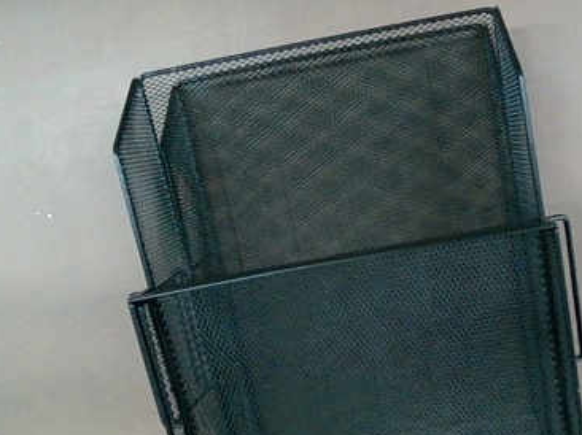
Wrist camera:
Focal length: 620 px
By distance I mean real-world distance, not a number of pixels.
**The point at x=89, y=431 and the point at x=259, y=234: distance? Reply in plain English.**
Looks like 23.6 cm.

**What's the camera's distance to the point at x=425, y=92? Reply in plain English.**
I'd say 47.0 cm.

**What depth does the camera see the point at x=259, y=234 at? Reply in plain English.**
Estimated at 50.7 cm.

